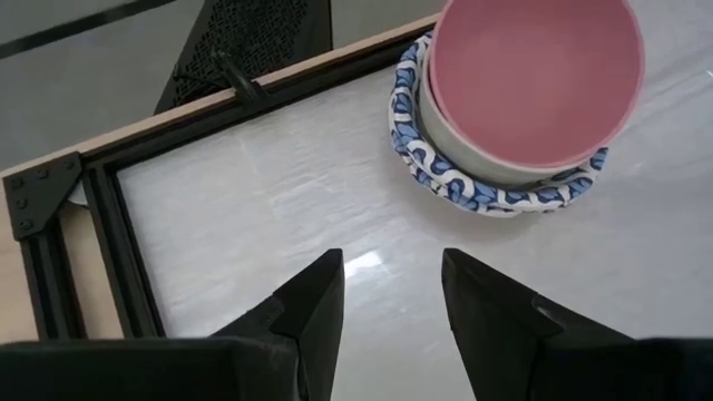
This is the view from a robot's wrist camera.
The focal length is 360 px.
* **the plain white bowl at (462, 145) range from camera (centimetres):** 25
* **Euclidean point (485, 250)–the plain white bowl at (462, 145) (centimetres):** 12
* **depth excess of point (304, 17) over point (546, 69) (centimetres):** 45
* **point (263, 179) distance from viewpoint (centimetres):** 33
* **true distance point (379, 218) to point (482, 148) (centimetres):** 11
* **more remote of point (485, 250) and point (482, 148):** point (485, 250)
